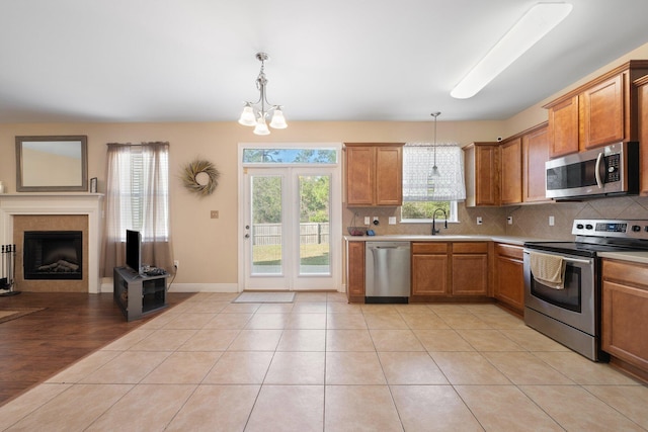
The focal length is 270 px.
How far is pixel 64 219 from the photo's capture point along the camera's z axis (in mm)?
4391

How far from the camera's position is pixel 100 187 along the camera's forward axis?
14.4 feet

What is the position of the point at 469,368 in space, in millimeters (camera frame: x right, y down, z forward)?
(1139, 1199, 2129)

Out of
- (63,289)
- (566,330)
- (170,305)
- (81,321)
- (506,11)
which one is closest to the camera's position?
(506,11)

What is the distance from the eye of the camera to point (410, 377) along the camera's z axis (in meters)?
2.01

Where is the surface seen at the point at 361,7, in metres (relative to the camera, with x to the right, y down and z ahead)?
(0.28, -1.56, 2.03)

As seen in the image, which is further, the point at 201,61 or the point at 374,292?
the point at 374,292

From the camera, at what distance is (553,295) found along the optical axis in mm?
2602

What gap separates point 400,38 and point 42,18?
2909 mm

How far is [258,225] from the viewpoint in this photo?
14.3 feet

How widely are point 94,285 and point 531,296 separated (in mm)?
5984

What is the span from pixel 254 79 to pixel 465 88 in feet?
7.69

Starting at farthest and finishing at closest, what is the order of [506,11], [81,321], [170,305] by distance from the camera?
[170,305] → [81,321] → [506,11]

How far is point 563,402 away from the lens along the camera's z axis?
1.75 metres

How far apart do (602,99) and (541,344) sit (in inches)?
88.6

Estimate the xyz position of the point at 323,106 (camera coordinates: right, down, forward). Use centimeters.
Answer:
(-1, -152, 377)

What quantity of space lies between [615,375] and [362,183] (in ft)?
9.95

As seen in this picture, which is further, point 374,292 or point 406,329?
point 374,292

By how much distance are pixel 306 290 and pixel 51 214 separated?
14.1ft

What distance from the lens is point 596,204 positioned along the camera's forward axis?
2867 mm

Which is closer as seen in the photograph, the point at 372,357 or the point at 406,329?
the point at 372,357

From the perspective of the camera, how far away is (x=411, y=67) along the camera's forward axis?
9.25 ft

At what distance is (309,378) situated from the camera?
201 cm
